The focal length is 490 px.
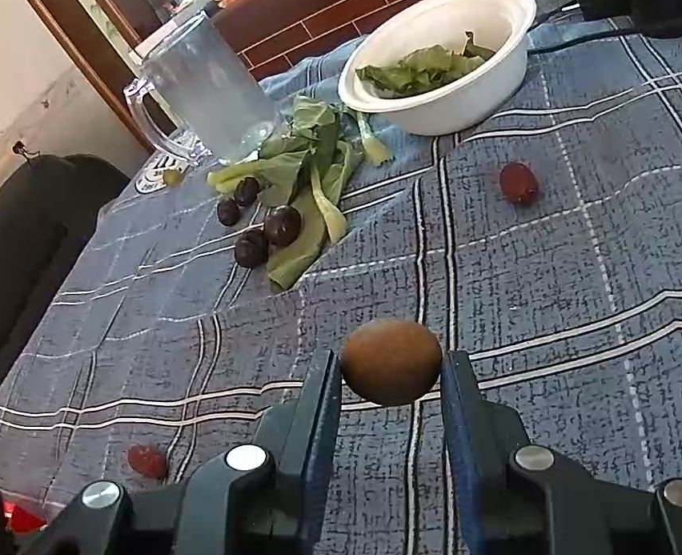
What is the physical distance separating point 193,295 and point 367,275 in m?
0.16

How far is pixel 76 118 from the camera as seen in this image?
4.846 feet

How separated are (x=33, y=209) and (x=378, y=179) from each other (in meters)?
1.17

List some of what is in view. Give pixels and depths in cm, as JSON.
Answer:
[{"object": "small kiwi", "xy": [392, 362], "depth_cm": 11.7}]

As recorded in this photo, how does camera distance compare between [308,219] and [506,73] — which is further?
[308,219]

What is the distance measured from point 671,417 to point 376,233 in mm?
183

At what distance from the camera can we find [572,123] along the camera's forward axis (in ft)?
0.83

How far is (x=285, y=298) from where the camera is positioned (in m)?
0.28

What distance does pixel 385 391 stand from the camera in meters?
0.12

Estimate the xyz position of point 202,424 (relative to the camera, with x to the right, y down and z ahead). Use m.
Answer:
(-0.079, 0.083, 0.263)

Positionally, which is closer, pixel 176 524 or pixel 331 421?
pixel 176 524

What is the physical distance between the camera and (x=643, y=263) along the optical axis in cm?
17.6

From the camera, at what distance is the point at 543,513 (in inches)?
2.67

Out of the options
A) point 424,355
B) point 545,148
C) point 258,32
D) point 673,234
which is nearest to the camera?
point 424,355

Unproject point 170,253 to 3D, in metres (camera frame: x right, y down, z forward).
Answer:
(-0.158, -0.020, 0.435)

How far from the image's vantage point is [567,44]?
0.30 m

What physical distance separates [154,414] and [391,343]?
22.9 cm

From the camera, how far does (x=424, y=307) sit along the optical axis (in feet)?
0.76
